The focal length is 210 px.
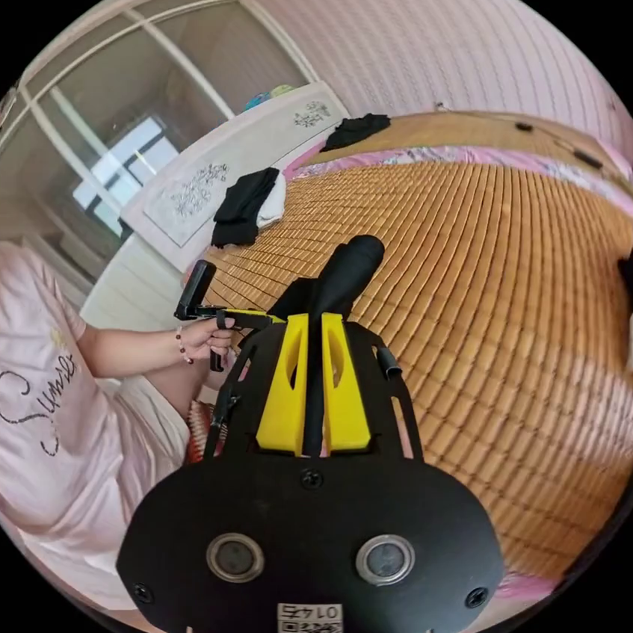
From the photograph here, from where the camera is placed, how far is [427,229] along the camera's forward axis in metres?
0.428

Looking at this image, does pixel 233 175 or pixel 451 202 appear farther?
pixel 233 175

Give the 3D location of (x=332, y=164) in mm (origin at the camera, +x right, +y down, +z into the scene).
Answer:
(91, -860, 1010)

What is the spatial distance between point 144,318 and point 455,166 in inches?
79.64

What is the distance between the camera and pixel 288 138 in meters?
1.232

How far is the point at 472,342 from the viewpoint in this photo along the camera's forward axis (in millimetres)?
262

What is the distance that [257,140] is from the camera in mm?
1130

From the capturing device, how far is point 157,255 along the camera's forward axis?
1184 mm

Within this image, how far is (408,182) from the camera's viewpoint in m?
0.568

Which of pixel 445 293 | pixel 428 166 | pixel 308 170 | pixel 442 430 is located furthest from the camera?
pixel 308 170

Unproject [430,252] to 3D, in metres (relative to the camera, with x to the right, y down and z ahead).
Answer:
(0.242, -0.135, 0.394)

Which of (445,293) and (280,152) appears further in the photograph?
(280,152)

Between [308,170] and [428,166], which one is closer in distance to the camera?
[428,166]

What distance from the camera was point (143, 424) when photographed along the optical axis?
32.7 cm

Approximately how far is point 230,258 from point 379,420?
0.942 m

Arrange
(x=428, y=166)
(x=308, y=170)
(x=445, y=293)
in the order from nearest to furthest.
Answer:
(x=445, y=293) → (x=428, y=166) → (x=308, y=170)

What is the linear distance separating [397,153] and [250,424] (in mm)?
1105

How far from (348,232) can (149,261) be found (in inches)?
55.59

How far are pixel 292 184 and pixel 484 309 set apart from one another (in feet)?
3.807

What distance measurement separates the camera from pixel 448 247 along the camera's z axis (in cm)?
37.3

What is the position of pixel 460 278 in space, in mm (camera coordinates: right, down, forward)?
(263, -68, 326)

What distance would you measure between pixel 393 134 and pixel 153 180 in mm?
1509

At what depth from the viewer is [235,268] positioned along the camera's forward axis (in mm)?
767
